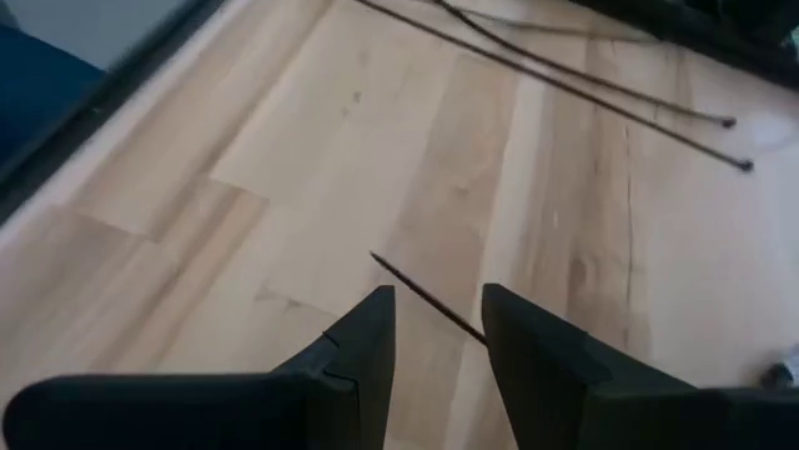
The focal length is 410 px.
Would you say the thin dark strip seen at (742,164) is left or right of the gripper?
right
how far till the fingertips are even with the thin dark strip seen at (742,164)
172 mm
